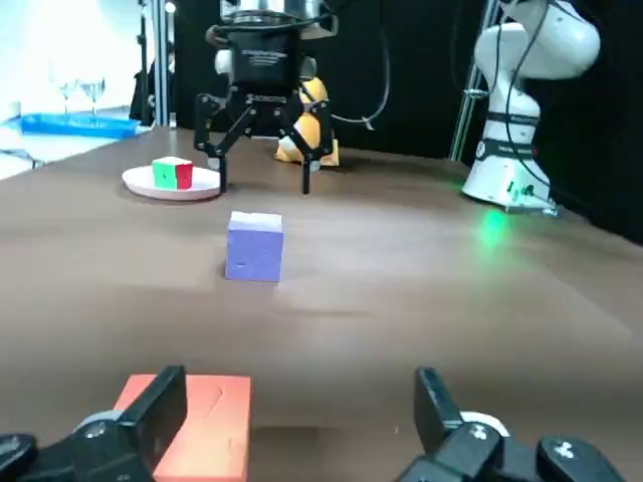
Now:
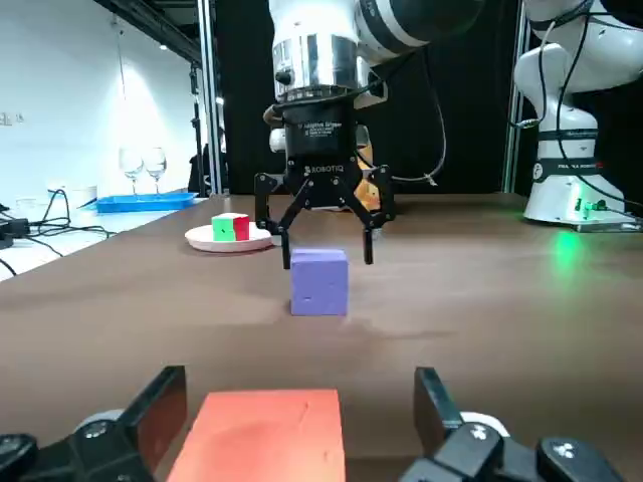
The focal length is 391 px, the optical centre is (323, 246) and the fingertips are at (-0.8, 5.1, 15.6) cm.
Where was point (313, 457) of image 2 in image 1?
[219, 444]
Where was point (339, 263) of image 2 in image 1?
[275, 234]
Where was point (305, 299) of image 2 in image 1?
[240, 265]
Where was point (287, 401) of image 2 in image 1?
[202, 386]
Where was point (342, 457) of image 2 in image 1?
[245, 445]
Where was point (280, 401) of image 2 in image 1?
[196, 387]
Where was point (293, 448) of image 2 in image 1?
[201, 435]
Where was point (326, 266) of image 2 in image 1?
[262, 236]
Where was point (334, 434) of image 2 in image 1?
[240, 422]
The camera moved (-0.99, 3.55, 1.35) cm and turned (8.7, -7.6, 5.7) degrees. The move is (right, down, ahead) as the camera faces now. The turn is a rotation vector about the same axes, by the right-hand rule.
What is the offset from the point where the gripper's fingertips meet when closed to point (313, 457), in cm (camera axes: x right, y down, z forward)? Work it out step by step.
Same point in image 1: (219, 444)
Lens distortion: small
Corrected for the turn = (219, 444) rotated by (-8.7, 7.6, -5.7) degrees = (290, 527)
Disparity in y = 527 - 457 = 70 px
Pixels from centre = 527 - 246 = 281 px
Depth = (focal length · move down - pixels from centre · move ahead) / disparity = (391 · 3.55 - 281 · 1.35) / 70 = (1388.05 - 379.35) / 70 = 1008.7 / 70 = 14.4 cm
Right of the camera = (x - centre x) · depth / focal length = (313 - 323) · 14.4 / 391 = -0.4 cm
Down from the camera = (y - centre y) · depth / focal length = (457 - 246) · 14.4 / 391 = 7.8 cm
From the fingertips = (right, down, depth) - fingertips = (-0.4, 7.8, 14.4) - (-0.8, 5.1, 15.6) = (0.4, 2.7, -1.2) cm
Is that point where the fingertips would close? no
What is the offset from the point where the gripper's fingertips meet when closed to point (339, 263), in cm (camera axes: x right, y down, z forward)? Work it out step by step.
Same point in image 1: (275, 234)
Lens distortion: small
Corrected for the turn = (275, 234) rotated by (-8.7, 7.6, -5.7) degrees = (329, 296)
Disparity in y = 296 - 263 = 33 px
Pixels from centre = 296 - 246 = 50 px
Depth = (focal length · move down - pixels from centre · move ahead) / disparity = (391 · 3.55 - 50 · 1.35) / 33 = (1388.05 - 67.5) / 33 = 1320.55 / 33 = 40.0 cm
Right of the camera = (x - centre x) · depth / focal length = (339 - 323) · 40.0 / 391 = 1.6 cm
Down from the camera = (y - centre y) · depth / focal length = (263 - 246) · 40.0 / 391 = 1.7 cm
From the fingertips = (right, down, depth) - fingertips = (1.6, 1.7, 40.0) - (-0.8, 5.1, 15.6) = (2.4, -3.4, 24.4) cm
Is that point where the fingertips would close? no
